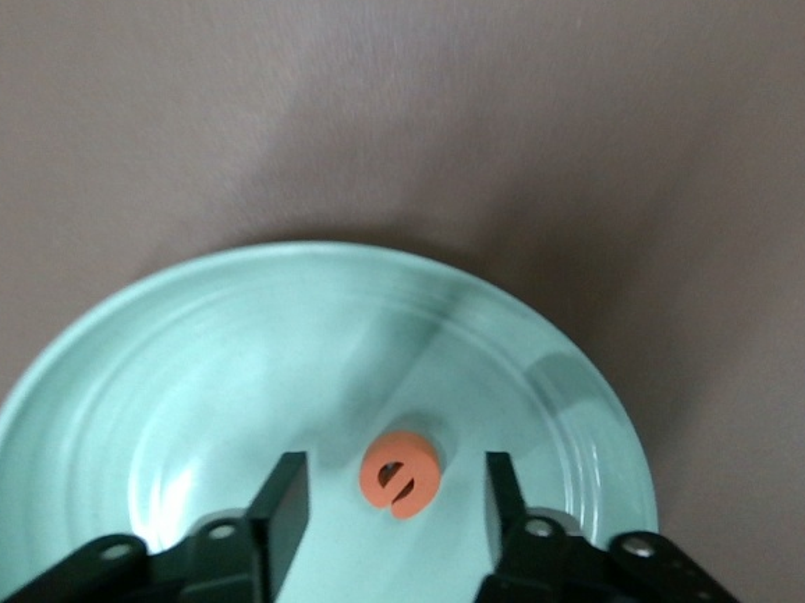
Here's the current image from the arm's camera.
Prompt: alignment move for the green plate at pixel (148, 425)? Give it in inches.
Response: Left by 3.0 inches, up by 0.6 inches.

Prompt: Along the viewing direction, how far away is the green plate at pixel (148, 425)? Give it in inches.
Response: Around 6.6 inches.

